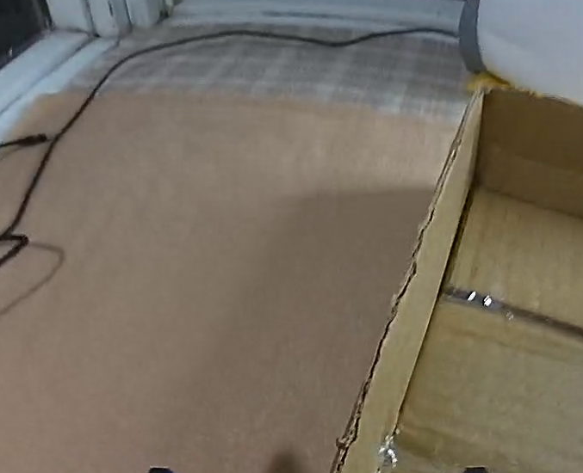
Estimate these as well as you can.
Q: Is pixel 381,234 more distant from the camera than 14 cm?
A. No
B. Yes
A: B.
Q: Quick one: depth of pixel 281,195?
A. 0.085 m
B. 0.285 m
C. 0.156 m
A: B.
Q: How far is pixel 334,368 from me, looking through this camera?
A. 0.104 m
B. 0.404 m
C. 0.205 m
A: C.
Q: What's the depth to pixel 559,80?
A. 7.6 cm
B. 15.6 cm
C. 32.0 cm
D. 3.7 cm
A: C.
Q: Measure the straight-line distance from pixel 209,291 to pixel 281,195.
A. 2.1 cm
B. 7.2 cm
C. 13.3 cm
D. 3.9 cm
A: B.
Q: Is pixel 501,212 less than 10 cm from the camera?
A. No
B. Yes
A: A.
